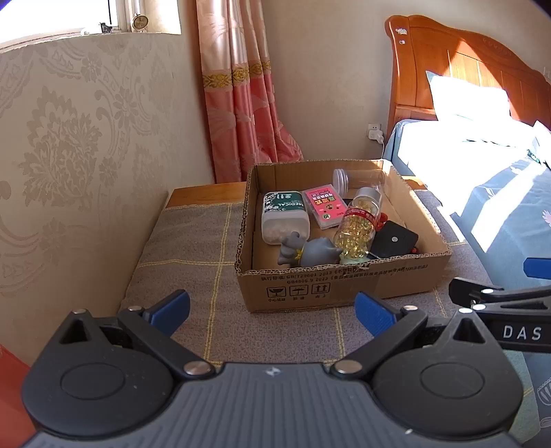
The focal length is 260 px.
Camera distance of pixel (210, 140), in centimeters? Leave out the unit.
93.2
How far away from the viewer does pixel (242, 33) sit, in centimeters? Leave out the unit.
66.8
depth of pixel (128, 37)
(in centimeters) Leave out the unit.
29.8
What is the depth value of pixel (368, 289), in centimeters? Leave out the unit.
27.6
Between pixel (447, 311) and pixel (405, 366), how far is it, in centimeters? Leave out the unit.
30.1
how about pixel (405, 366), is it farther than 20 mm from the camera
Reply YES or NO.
YES
